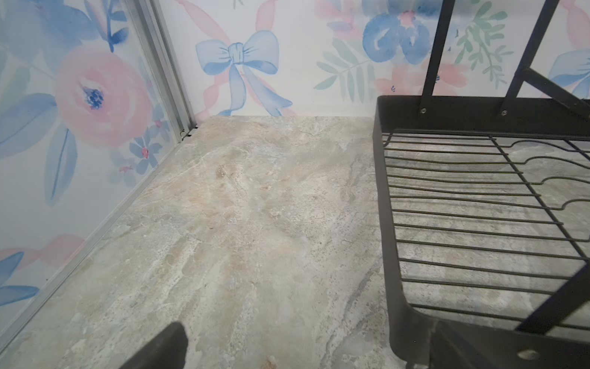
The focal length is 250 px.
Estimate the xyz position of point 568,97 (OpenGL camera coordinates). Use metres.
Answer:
(0.319, 0.094, -0.277)

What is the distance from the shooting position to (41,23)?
28.3 centimetres

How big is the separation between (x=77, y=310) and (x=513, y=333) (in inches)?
11.63

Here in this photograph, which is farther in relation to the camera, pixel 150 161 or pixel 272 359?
pixel 150 161

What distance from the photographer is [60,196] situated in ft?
0.99

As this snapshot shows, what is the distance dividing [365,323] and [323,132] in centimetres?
28.5

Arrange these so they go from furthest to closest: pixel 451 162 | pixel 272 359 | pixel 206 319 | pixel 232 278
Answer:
pixel 451 162, pixel 232 278, pixel 206 319, pixel 272 359

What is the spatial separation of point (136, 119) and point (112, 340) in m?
0.32

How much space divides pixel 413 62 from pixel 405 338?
39.4cm

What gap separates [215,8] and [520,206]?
18.74 inches

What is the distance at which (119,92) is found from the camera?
0.38 metres

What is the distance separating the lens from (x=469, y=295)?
0.19 m

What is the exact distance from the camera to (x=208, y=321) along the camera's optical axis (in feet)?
0.63

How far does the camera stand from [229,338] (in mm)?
182

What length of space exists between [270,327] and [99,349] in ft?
0.40

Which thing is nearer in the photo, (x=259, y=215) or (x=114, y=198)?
(x=259, y=215)

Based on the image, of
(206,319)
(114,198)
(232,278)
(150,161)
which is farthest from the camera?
(150,161)

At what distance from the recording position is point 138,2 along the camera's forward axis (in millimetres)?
388

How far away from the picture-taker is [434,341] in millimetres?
88

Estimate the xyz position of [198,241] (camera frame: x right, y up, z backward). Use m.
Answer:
(-0.095, -0.053, -0.254)

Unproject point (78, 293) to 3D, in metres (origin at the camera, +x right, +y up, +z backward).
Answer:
(-0.184, -0.087, -0.222)

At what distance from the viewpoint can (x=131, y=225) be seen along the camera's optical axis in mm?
278

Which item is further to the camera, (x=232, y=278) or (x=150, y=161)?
(x=150, y=161)
